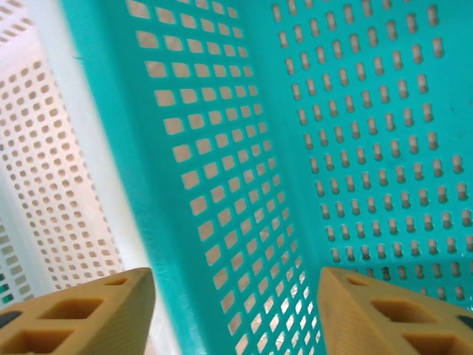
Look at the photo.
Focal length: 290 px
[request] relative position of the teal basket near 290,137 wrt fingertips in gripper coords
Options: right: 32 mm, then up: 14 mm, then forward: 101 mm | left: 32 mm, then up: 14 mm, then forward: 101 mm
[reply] right: 32 mm, then up: 14 mm, then forward: 101 mm
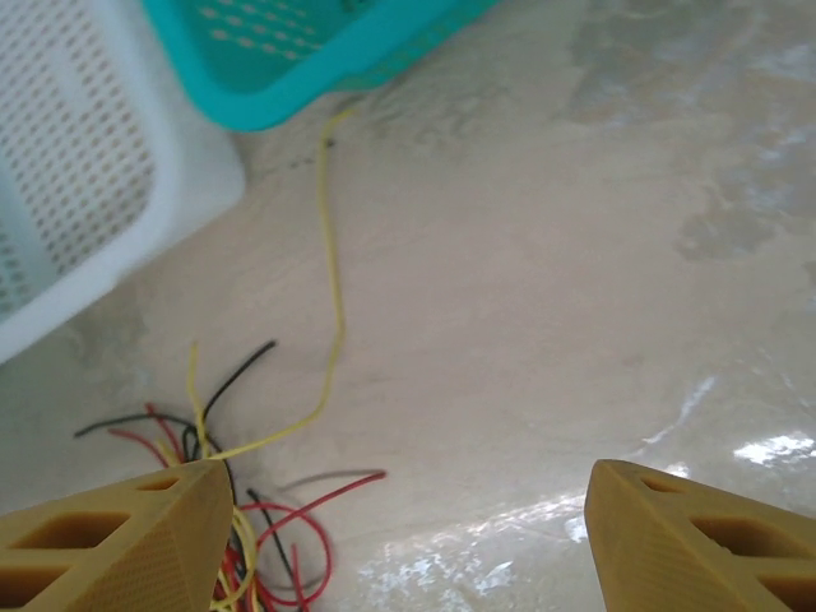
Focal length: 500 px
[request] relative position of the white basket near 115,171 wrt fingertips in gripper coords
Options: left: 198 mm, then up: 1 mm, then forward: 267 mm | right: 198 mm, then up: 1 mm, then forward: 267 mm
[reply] left: 198 mm, then up: 1 mm, then forward: 267 mm
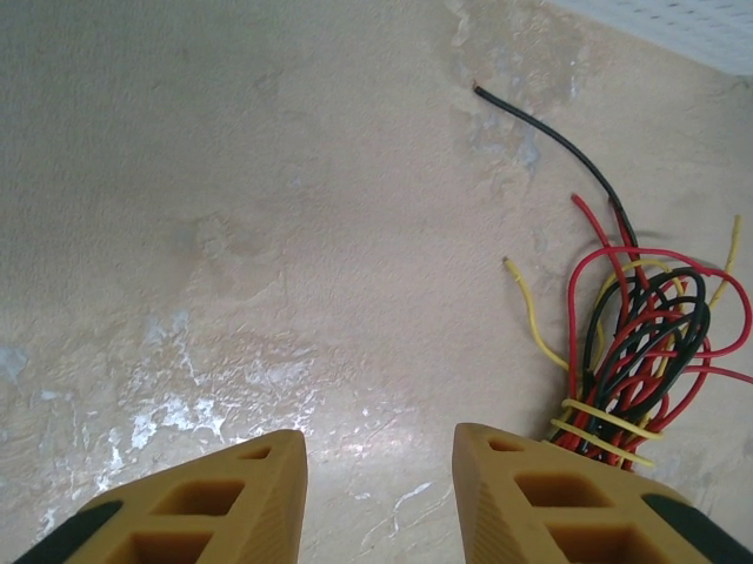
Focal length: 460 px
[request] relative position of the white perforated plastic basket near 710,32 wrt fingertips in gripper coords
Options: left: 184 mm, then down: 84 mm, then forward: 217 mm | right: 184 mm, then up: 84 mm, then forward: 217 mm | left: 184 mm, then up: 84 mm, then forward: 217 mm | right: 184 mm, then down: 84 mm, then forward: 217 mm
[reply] right: 184 mm, then up: 84 mm, then forward: 217 mm
